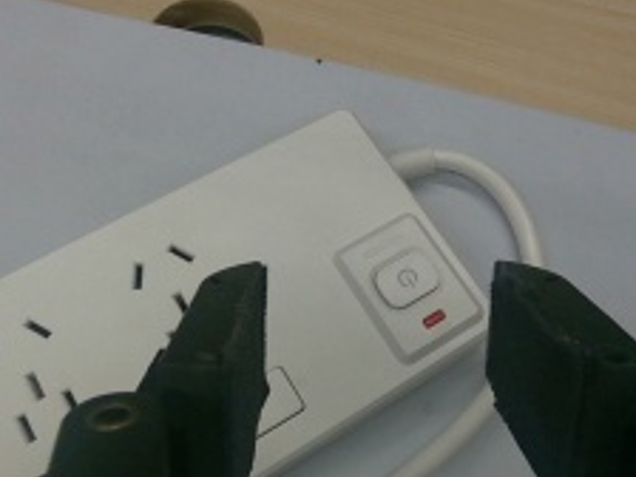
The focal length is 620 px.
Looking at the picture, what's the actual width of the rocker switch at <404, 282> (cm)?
My estimate is 2 cm.

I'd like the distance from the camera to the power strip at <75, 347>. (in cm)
Maybe 17 cm.

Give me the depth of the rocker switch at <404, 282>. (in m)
The depth is 0.18 m.

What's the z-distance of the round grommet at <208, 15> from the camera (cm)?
About 27 cm from the camera.

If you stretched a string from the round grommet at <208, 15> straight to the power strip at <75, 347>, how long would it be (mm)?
172 mm

